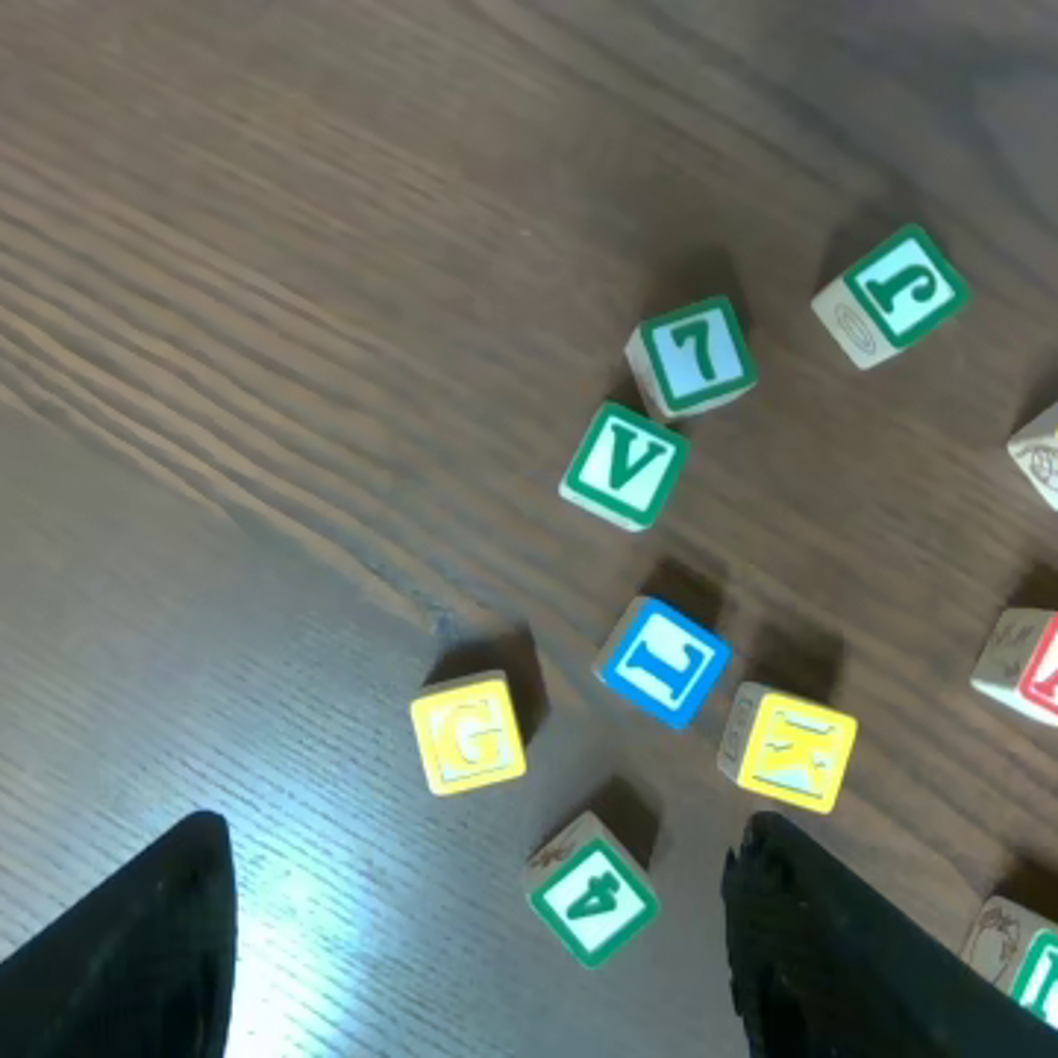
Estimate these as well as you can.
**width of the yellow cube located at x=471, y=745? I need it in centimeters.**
3.0 cm wide.

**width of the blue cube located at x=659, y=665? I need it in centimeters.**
3.4 cm wide.

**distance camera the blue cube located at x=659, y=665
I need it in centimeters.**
29.0 cm from the camera.

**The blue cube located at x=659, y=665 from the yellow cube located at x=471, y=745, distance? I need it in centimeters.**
That's roughly 6.2 cm.

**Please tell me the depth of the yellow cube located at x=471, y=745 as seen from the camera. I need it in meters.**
The depth is 0.290 m.

